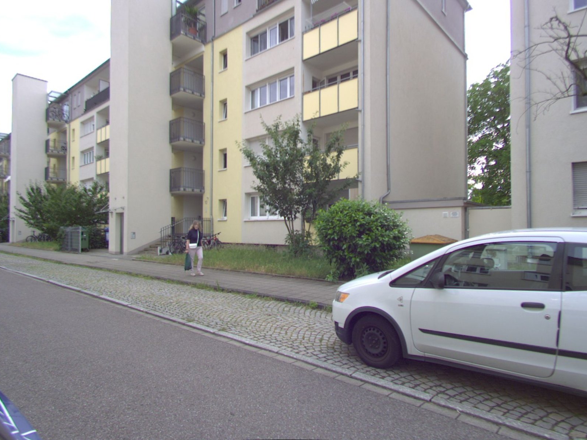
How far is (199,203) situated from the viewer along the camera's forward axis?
23.9 m

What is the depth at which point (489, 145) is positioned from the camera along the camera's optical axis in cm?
3241

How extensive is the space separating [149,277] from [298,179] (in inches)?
216

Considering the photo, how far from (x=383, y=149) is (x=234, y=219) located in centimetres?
867

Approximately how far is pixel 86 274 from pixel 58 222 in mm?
17514

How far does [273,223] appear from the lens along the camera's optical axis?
1766 cm

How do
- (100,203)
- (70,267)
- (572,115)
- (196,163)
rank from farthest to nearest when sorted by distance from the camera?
1. (100,203)
2. (196,163)
3. (70,267)
4. (572,115)

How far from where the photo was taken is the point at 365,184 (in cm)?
1433

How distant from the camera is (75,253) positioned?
21799 mm

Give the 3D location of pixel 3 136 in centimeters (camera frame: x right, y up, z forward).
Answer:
(-4241, 1192, 5297)

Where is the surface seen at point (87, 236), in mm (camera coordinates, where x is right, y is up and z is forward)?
(-12424, -969, 21889)

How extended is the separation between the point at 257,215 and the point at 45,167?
3018 cm

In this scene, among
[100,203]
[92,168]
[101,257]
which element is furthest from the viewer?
[92,168]

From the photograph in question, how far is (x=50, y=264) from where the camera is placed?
1685 centimetres

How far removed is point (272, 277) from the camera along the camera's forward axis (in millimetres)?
10316

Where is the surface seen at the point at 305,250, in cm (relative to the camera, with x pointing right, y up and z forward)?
(42, -103, 1267)

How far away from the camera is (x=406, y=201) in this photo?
14078mm

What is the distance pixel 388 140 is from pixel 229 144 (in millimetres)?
8870

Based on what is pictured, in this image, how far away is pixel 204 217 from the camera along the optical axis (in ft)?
79.4

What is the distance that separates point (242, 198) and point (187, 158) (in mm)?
6401

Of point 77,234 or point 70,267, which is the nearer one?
point 70,267

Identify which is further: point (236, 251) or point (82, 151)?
point (82, 151)

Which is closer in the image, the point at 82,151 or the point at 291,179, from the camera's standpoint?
the point at 291,179
